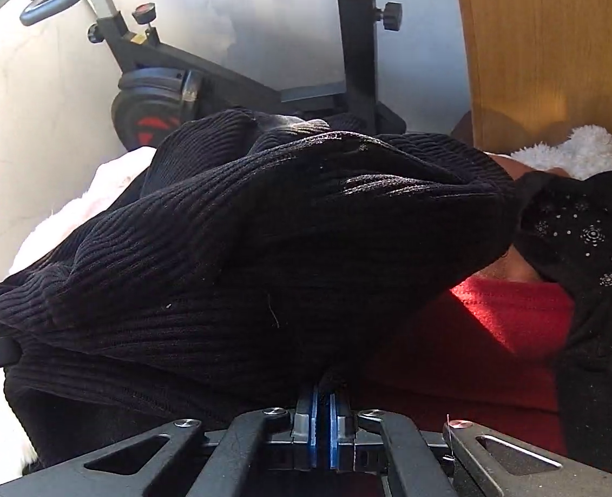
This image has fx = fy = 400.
What's the distance to the red garment near (498, 311) from the camera position in cm? 23.4 centimetres.
checking depth order, point (585, 22) or point (385, 122) nearer the camera? Point (585, 22).
Could you estimate how far point (552, 368) is from the camera in cm? 19.3 centimetres.
I'd like the distance from the camera to point (94, 486). I need it in cm. 5.6 centimetres.
What's farther from the viewpoint: point (512, 270) or point (457, 71)? Point (457, 71).
Can you tell how far point (248, 45) is from the camera in cm? 110.6 centimetres.
